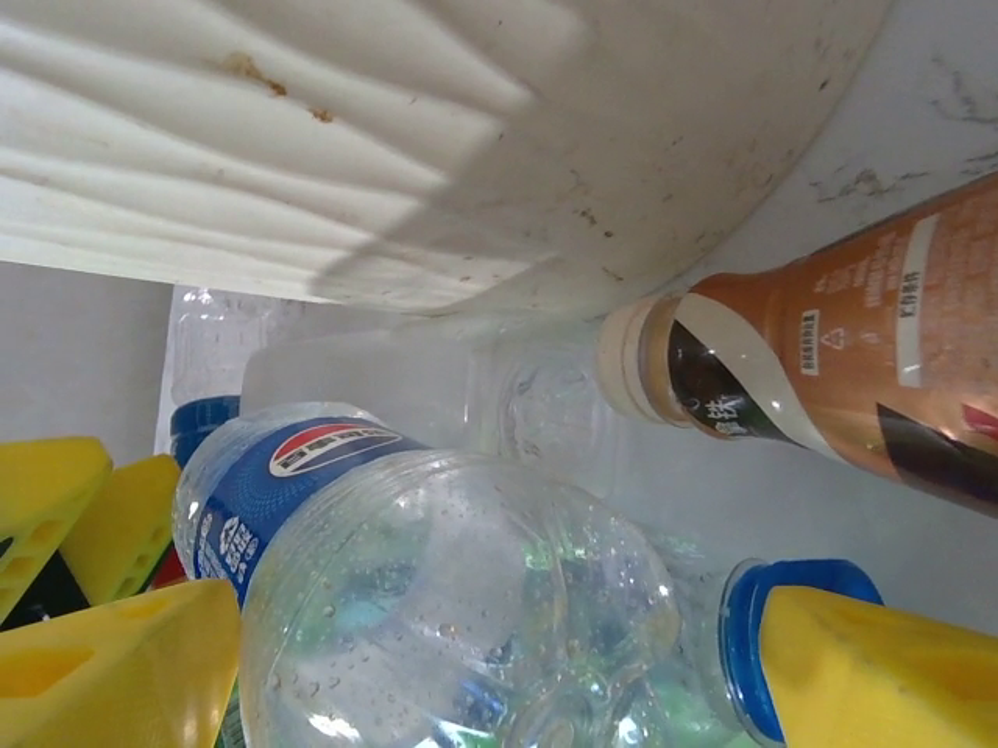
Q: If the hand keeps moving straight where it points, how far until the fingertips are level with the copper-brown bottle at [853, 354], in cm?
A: 1.9 cm
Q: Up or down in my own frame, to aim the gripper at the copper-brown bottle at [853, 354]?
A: Up
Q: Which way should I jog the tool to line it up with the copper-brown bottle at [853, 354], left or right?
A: Right
